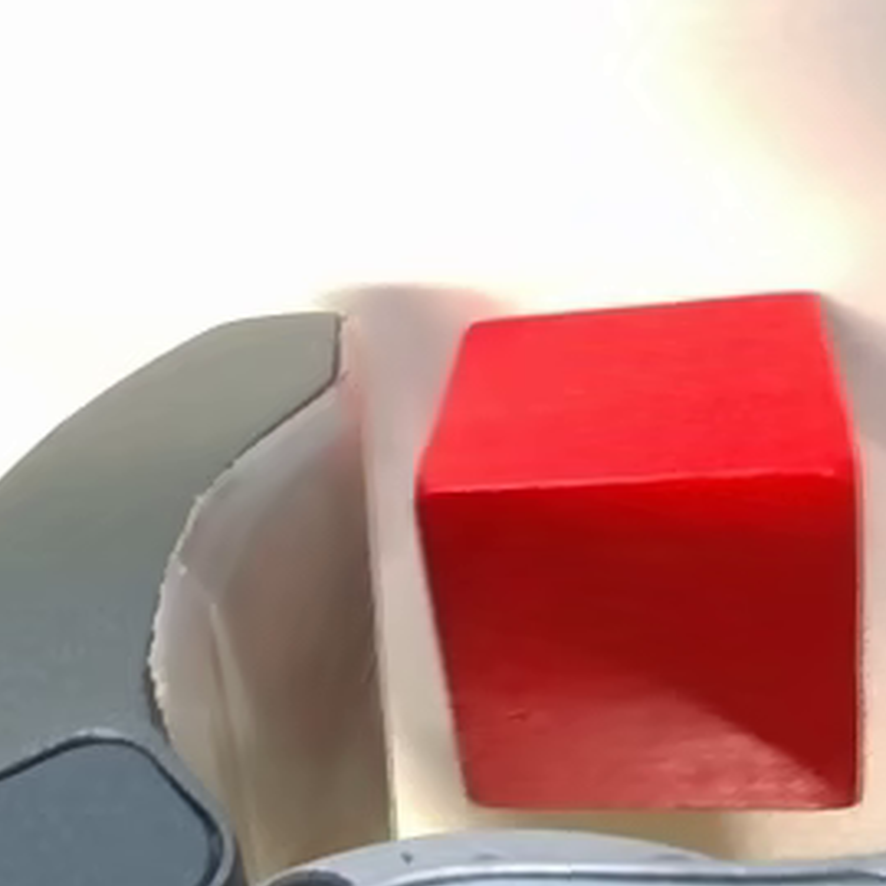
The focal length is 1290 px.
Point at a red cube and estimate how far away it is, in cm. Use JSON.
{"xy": [641, 520], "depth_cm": 11.5}
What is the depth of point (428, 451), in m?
0.125
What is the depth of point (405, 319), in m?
0.156
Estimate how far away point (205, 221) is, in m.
0.156
